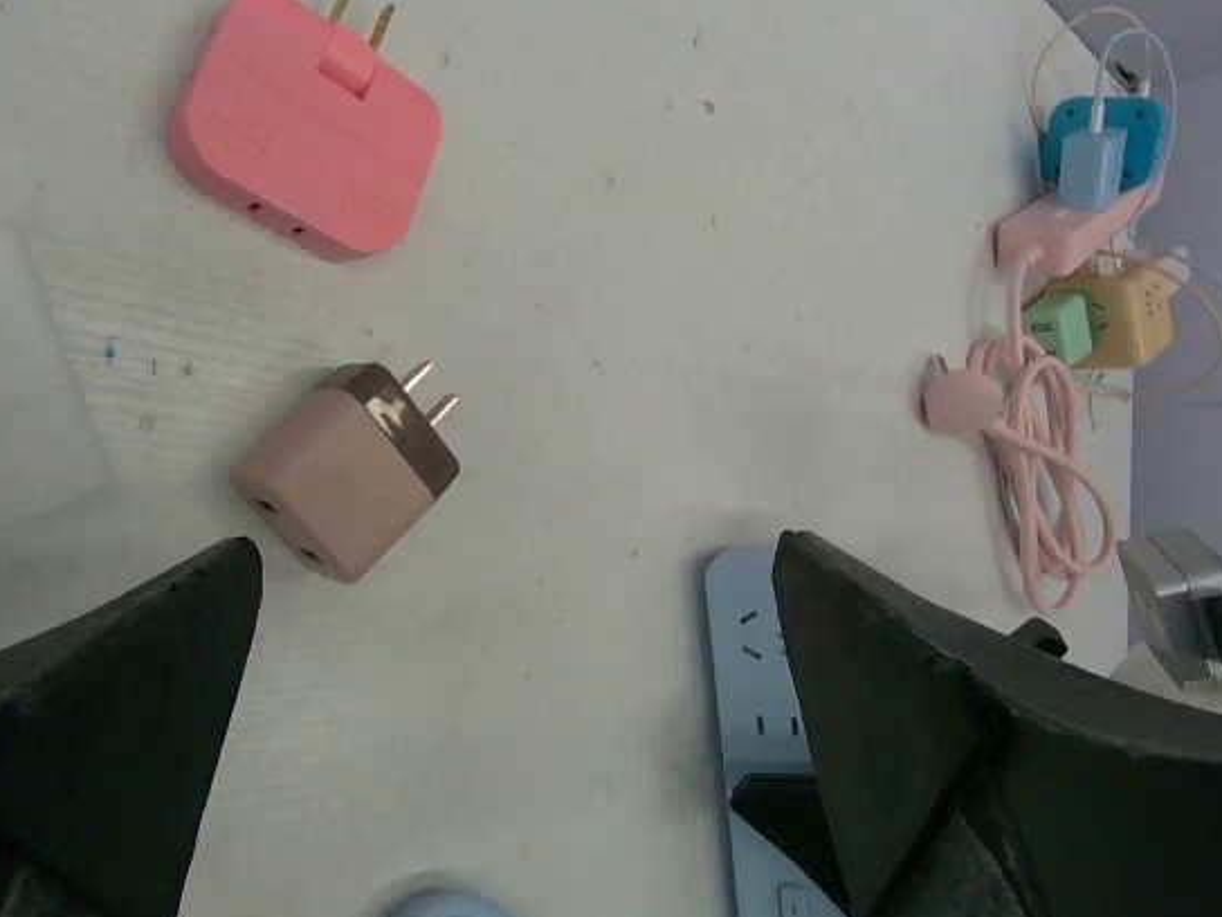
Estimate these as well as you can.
is the pink plug seen at (x=308, y=120) down or up from the brown plug seen at (x=347, y=473) in the frame
Up

To sit in the horizontal centre of the image, should the brown plug seen at (x=347, y=473) move right or left?
Right

With the gripper camera view in mind, would the brown plug seen at (x=347, y=473) be wider than 3.5 inches?
No

For the pink plug seen at (x=308, y=120) to end up horizontally centred in the image, which way sideways does it need to move?
Right

